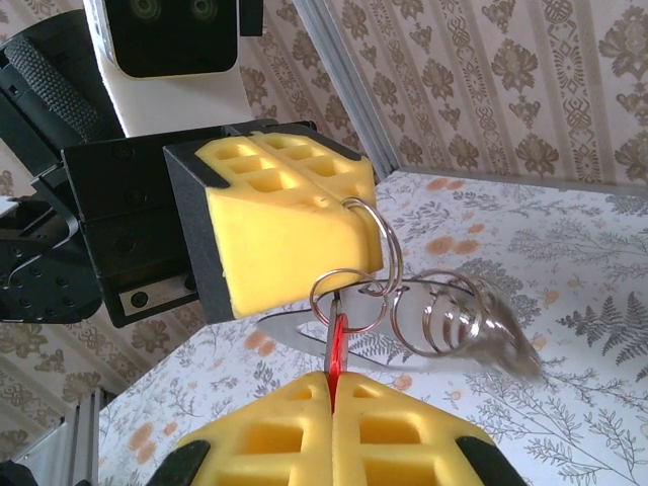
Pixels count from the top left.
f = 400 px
Prompt: Looking down the gripper's axis, how far ahead of the tips is the floral table cover seen at x=565, y=252, in inches? Use a full sentence.
Response: The axial distance from the jaws to the floral table cover seen at x=565, y=252 is 12.7 in.

Prompt: Do I correct left or right to get aligned with the floral table cover seen at x=565, y=252? Use a full sentence.
Response: From the hand's current position, the floral table cover seen at x=565, y=252 is to the right.

Prompt: If I want the fingers aimed exactly at the red tag seen at x=334, y=369, how do I shift them without going forward, in inches? Use a full sentence.
Response: To face the red tag seen at x=334, y=369 head-on, the hand should translate 0.0 in to the right and 0.3 in up.

Prompt: Camera-to-red tag seen at x=334, y=369 range, in inches? Use a full sentence.
Response: Seen from the camera, the red tag seen at x=334, y=369 lies at a depth of 3.5 in.

